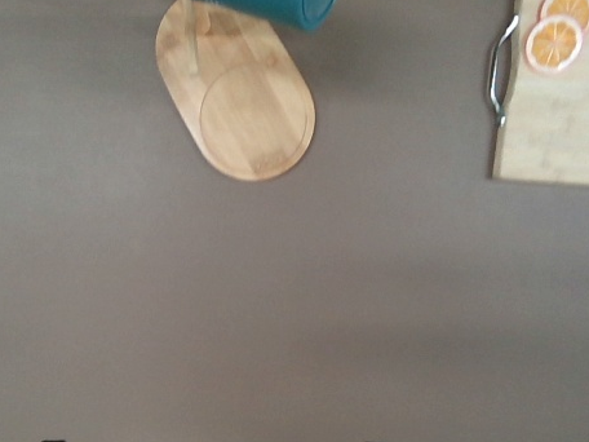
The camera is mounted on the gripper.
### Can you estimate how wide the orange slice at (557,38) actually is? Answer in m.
0.064

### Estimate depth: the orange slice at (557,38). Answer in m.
0.537

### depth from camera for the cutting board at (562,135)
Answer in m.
0.556

